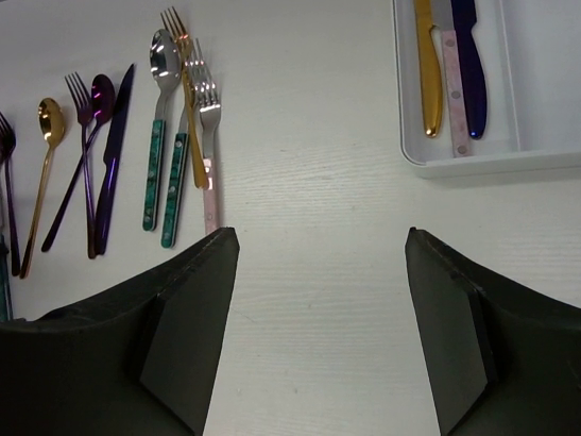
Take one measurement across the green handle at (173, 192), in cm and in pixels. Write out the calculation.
Actual size: about 11.4 cm
Opposite edges: (166, 248), (182, 133)
Apparent size = sqrt((182 - 166)^2 + (248 - 133)^2) = 116 px
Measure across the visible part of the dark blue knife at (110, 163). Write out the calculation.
Actual size: about 20.0 cm
Opposite edges: (96, 252), (125, 73)
Apparent size = sqrt((125 - 96)^2 + (252 - 73)^2) = 181 px
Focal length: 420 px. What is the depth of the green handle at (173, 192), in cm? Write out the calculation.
Depth = focal length * actual size / apparent size = 420 * 11.4 / 116 = 41.3 cm
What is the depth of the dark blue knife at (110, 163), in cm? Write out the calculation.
Depth = focal length * actual size / apparent size = 420 * 20.0 / 181 = 46.4 cm
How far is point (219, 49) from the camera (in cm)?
43.9
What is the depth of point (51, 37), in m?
0.536
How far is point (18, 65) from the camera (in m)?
0.546
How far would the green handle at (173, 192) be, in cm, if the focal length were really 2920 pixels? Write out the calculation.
Depth = focal length * actual size / apparent size = 2920 * 11.4 / 116 = 287.0 cm
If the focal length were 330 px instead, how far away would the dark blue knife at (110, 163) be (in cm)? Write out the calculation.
Depth = focal length * actual size / apparent size = 330 * 20.0 / 181 = 36.5 cm
